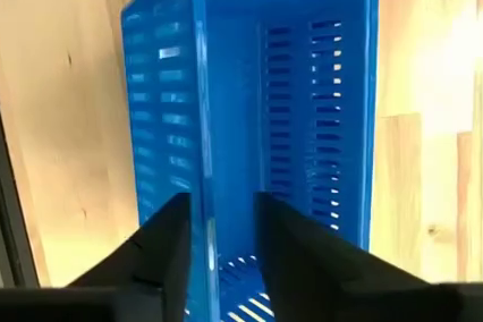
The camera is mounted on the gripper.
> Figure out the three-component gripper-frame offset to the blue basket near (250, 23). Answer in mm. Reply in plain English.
Relative to the jaws and in their own frame, the blue basket is 20 millimetres right, 51 millimetres up and 123 millimetres forward.
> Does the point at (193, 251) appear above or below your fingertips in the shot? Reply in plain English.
The point at (193, 251) appears below the fingertips in the shot.
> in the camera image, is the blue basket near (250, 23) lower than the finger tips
No.
